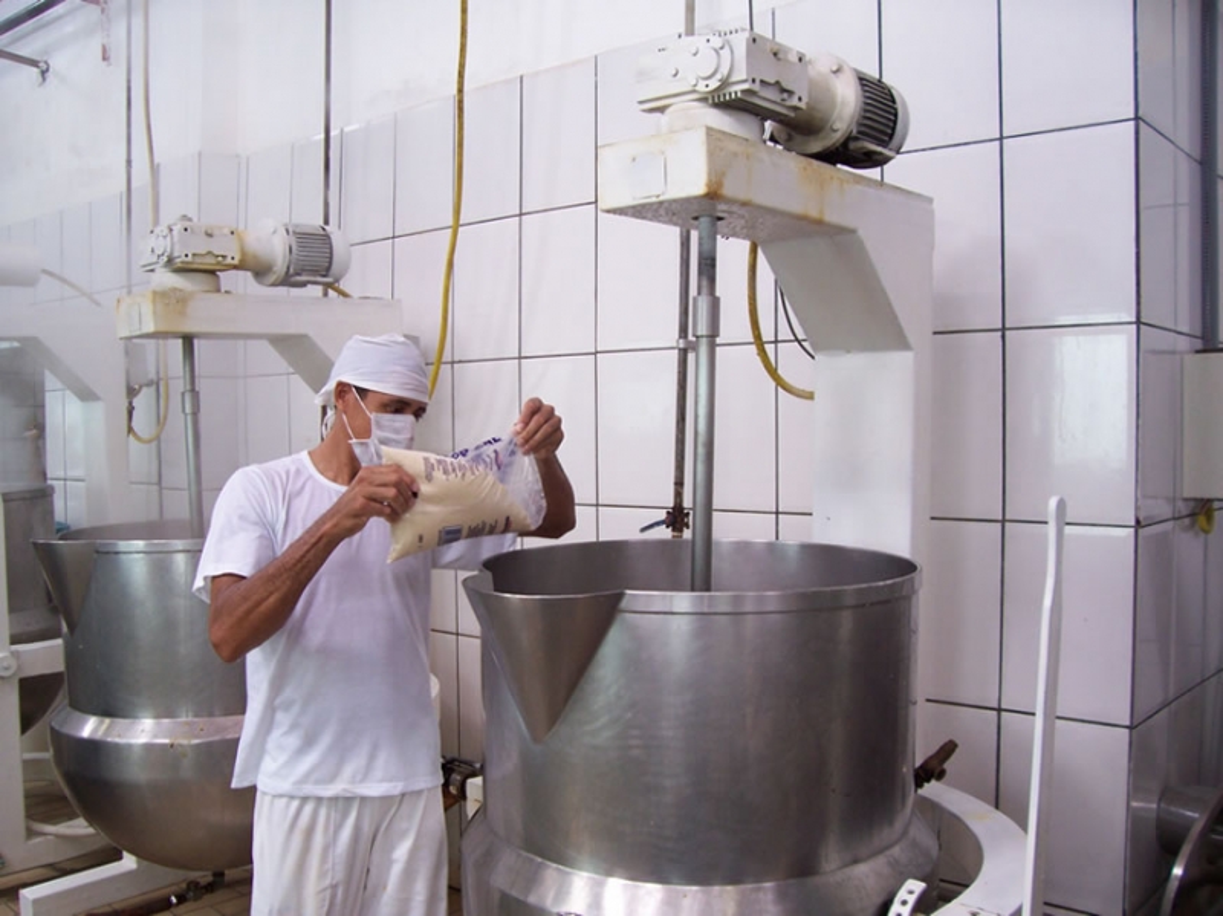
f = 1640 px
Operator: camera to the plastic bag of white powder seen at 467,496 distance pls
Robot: About 291.7 cm.
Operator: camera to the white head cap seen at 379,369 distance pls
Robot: About 319.7 cm.
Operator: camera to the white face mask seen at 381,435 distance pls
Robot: About 321.8 cm.
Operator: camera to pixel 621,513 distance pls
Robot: About 396.8 cm.
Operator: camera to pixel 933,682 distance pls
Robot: About 337.2 cm.
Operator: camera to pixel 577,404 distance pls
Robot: About 406.6 cm.
